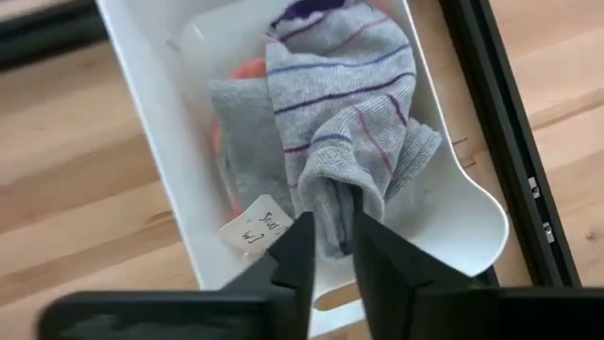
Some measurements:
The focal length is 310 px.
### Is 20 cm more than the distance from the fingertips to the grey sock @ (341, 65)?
Yes

